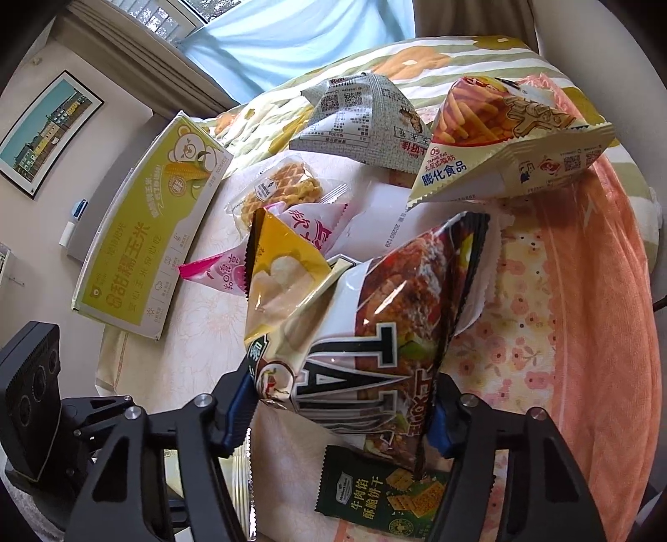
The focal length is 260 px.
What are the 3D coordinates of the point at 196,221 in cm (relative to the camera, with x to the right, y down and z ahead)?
(-18.4, -8.4, 30.0)

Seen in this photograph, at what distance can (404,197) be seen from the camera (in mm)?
135

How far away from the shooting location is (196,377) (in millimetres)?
213

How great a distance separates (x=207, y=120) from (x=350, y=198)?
4.650 feet

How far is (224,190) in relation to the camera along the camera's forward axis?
32.9 centimetres

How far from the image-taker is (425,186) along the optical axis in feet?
0.372

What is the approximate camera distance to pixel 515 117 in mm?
75

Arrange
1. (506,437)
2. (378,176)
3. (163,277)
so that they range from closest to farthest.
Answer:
(506,437) < (378,176) < (163,277)

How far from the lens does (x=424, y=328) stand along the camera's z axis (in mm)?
75

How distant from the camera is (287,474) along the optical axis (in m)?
0.136

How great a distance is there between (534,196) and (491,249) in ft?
0.220

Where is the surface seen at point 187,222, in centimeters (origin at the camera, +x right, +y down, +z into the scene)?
(-19.1, -8.0, 28.8)

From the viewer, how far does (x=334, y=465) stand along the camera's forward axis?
0.390 ft

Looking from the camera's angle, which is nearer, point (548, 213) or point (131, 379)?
point (548, 213)

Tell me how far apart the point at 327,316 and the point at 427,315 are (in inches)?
1.35

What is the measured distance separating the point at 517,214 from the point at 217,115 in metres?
1.731

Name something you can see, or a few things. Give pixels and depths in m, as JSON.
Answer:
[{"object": "dark glossy chip bag", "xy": [375, 333], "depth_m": 0.078}]

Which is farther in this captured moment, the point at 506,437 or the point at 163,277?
the point at 163,277
